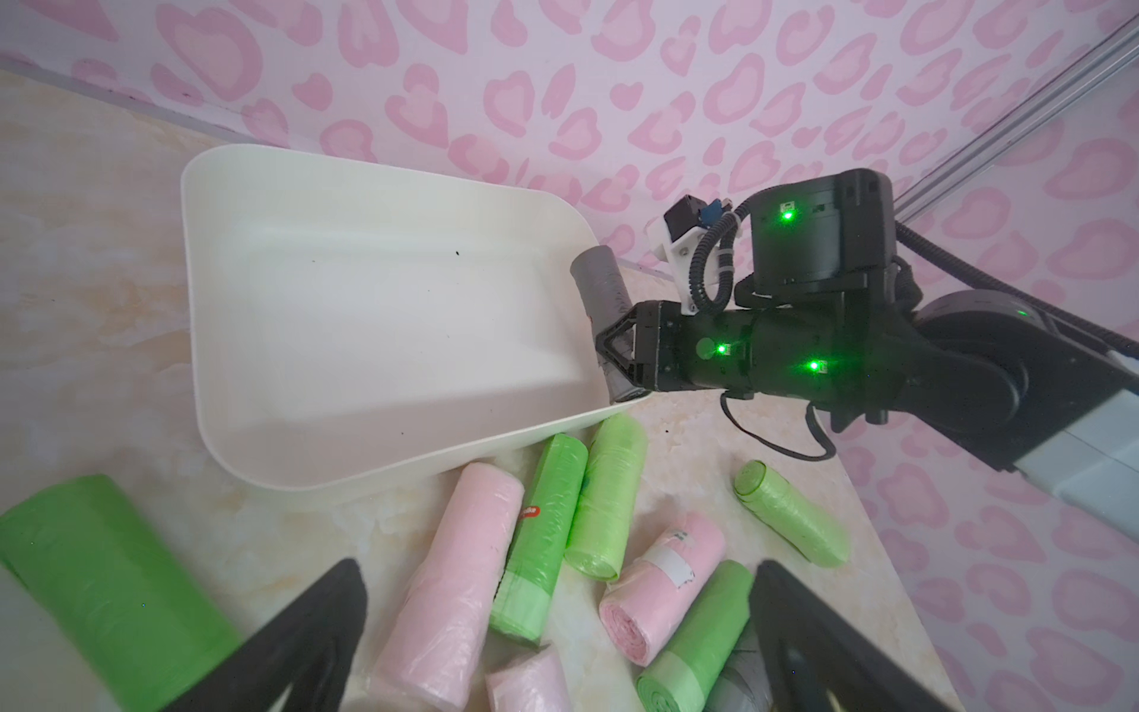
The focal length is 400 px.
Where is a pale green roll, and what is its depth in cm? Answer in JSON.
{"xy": [598, 535], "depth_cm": 31.5}
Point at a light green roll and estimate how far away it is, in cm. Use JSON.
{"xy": [777, 502], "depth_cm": 45.1}
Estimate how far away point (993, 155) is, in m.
0.573
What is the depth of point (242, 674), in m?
0.063
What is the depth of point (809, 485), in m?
0.570
